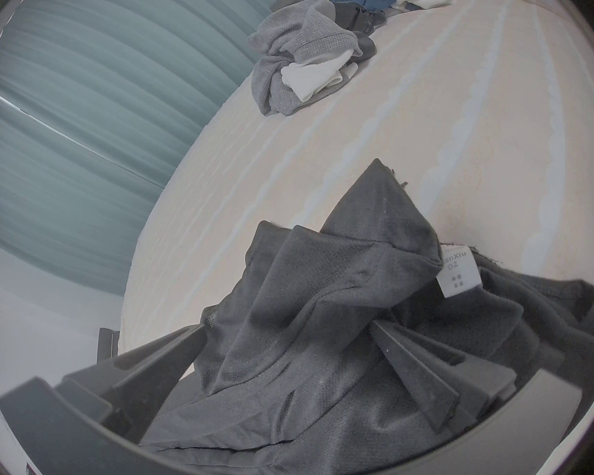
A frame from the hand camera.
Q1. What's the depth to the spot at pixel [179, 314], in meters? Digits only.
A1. 0.252

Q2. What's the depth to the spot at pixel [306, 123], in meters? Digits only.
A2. 0.213

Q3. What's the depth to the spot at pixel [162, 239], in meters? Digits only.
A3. 0.493

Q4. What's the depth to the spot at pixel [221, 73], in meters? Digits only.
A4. 0.933

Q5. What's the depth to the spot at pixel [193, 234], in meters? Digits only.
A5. 0.320

